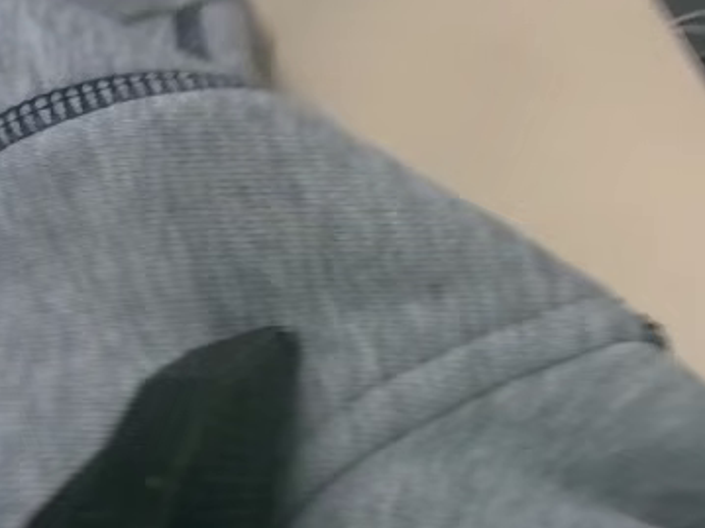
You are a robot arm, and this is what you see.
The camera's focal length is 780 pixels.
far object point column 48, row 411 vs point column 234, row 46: Point column 234, row 46
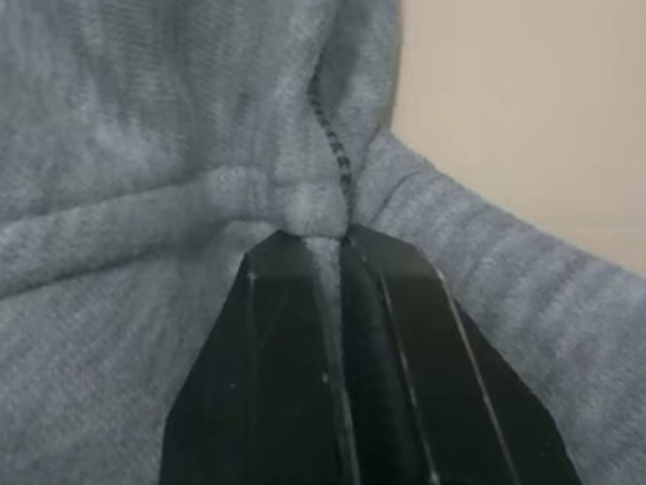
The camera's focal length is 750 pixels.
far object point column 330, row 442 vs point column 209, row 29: Point column 209, row 29
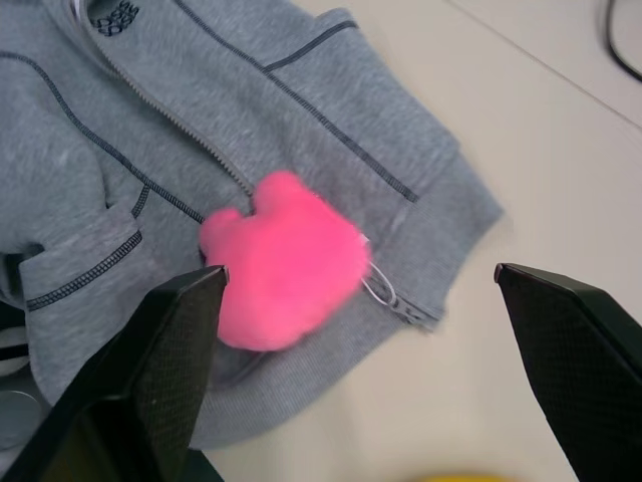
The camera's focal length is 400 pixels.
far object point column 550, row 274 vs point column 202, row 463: Point column 202, row 463
